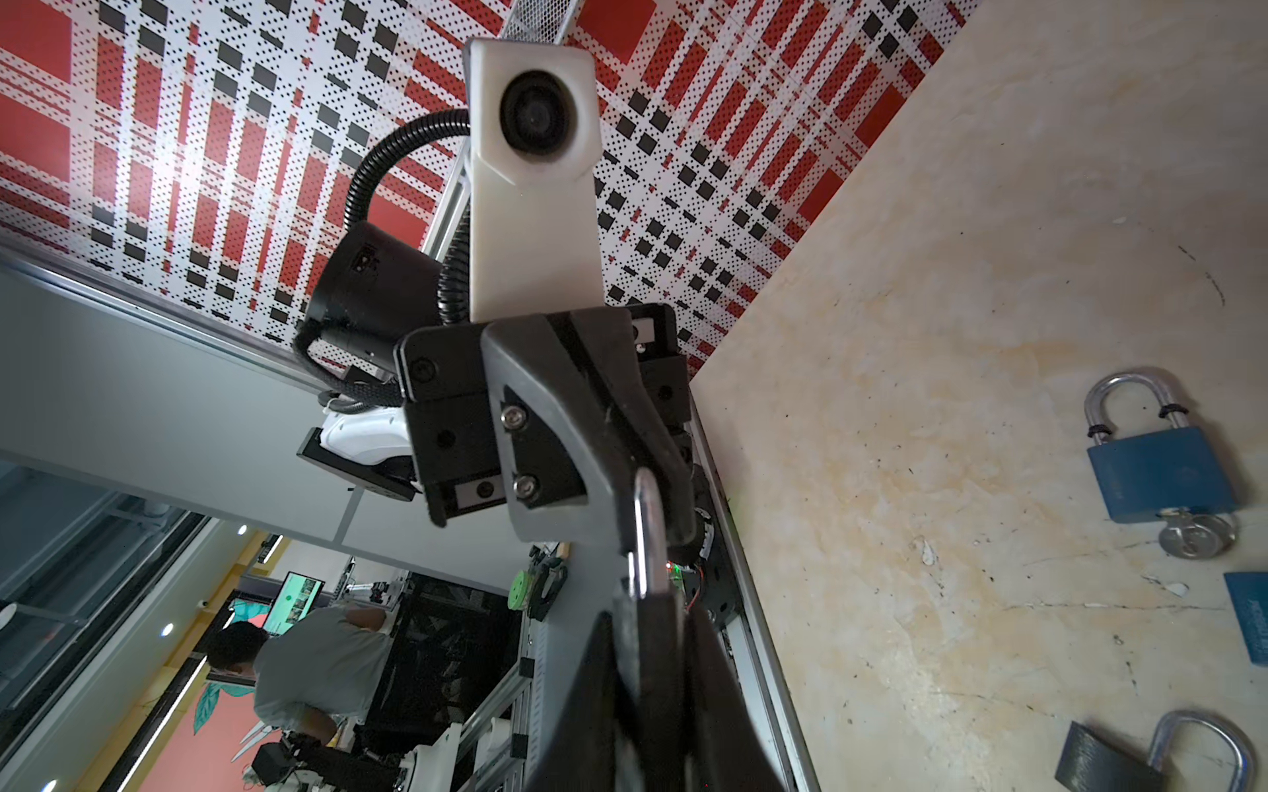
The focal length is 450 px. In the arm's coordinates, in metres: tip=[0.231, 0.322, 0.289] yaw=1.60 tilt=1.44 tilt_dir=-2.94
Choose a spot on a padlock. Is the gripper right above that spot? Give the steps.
Padlock: pixel (1160, 474)
Going straight down, the gripper lands: below the picture
Gap right in the picture ~ 0.098 m
Gap up in the picture ~ 0.104 m
Picture right, in the arm's axes = (cos(yaw), sin(yaw)) = (cos(1.60), sin(1.60)) = (-0.029, 1.000)
Picture up, in the arm's axes = (-sin(yaw), cos(yaw)) = (-1.000, -0.029)
Move = gap right * picture right + gap up * picture up = 0.098 * (-0.029, 1.000) + 0.104 * (-1.000, -0.029) = (-0.107, 0.095) m
Target = tip + move = (0.231, 0.322) + (-0.107, 0.095) = (0.124, 0.417) m
Length of the move = sqrt((-0.107)**2 + 0.095**2) = 0.143 m
Lined up (within 0.02 m)? 0.143 >= 0.02, so no
